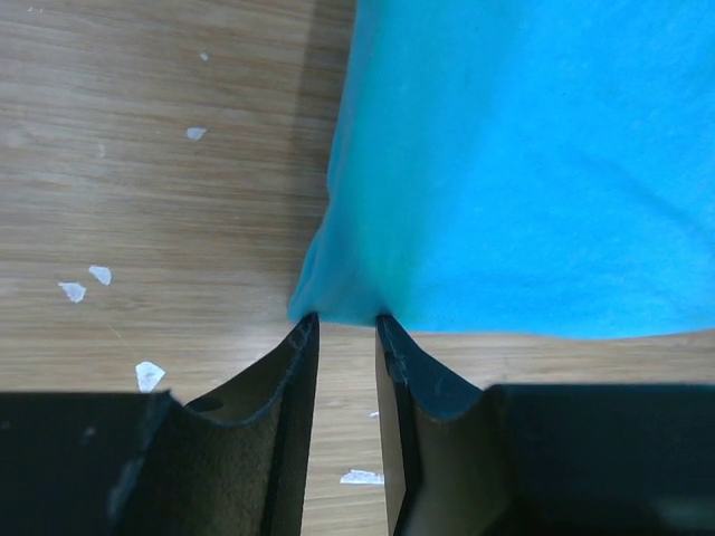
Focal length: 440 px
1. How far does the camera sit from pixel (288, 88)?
About 10.6 centimetres from the camera.
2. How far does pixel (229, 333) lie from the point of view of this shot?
About 14.8 centimetres.
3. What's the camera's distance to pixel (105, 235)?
It's about 11.9 centimetres away.
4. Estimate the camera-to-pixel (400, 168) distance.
I'd say 12.2 centimetres.
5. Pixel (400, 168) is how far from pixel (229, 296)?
Close to 6.6 centimetres.
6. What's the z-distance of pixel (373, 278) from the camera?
Depth: 14.2 centimetres.
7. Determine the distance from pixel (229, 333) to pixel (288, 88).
They're about 8.2 centimetres apart.
